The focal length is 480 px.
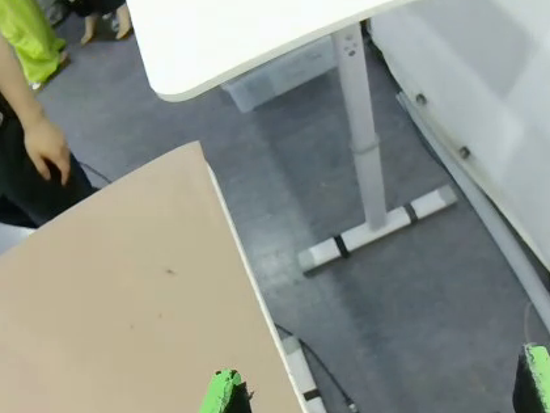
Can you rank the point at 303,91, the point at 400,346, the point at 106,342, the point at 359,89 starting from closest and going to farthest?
the point at 106,342, the point at 359,89, the point at 400,346, the point at 303,91

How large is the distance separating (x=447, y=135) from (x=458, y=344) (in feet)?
2.059

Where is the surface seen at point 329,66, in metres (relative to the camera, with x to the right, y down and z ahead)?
(0.207, -0.554, 1.812)

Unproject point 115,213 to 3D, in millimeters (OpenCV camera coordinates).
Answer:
(-160, 4, 460)

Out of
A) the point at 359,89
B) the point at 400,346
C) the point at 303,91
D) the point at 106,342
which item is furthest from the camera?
the point at 303,91

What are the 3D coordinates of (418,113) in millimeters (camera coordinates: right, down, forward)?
(482, -324, 1553)

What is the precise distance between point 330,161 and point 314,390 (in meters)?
0.750

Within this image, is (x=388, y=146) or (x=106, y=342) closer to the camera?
(x=106, y=342)

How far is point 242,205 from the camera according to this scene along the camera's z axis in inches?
60.93

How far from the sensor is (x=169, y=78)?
1.737ft

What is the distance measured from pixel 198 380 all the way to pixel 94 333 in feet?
0.360

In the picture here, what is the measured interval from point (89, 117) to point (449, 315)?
155.9 cm

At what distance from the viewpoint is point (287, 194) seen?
154.5 centimetres

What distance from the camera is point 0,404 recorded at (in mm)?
376

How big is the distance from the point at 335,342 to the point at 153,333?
96.3cm

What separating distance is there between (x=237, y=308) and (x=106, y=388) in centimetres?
13.6

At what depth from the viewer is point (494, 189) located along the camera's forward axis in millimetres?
1213

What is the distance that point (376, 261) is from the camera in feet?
4.525

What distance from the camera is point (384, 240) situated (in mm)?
1411

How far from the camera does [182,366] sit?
375mm

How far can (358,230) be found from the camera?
4.668ft

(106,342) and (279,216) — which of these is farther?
(279,216)

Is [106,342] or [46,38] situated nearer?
[106,342]
